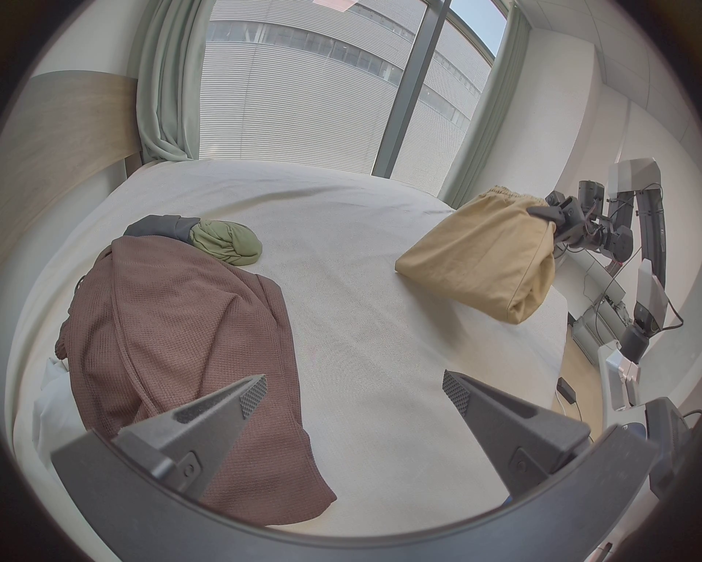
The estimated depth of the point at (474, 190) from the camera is 170 cm.
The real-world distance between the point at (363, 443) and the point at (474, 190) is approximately 233 cm.
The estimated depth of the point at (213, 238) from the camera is 26 cm.
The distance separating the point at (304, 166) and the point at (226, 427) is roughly 121 cm.
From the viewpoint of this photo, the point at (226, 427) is 5 cm away.
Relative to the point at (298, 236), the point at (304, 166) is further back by 61 cm.
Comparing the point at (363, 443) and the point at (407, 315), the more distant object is the point at (407, 315).
